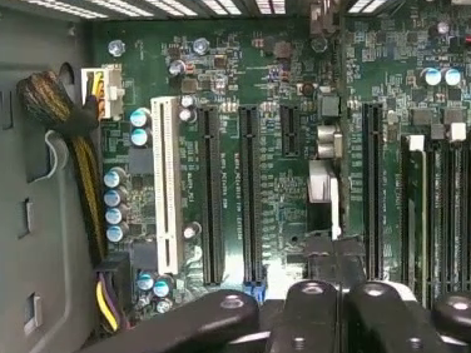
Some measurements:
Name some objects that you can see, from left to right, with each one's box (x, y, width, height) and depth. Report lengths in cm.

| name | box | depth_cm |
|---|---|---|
| cylindrical capacitor | [103, 166, 24, 23] | 23.9 |
| cylindrical capacitor | [103, 187, 25, 21] | 23.9 |
| cylindrical capacitor | [105, 204, 23, 21] | 24.0 |
| cylindrical capacitor | [106, 223, 23, 20] | 24.0 |
| cylindrical capacitor | [129, 108, 21, 20] | 23.7 |
| cylindrical capacitor | [130, 129, 22, 19] | 23.8 |
| white expansion slot | [150, 96, 34, 178] | 23.1 |
| black memory slot | [198, 106, 26, 179] | 24.2 |
| black memory slot | [239, 105, 25, 179] | 24.7 |
| black memory slot | [362, 103, 23, 176] | 24.0 |
| cylindrical capacitor | [421, 68, 21, 18] | 24.0 |
| cylindrical capacitor | [442, 68, 19, 18] | 24.2 |

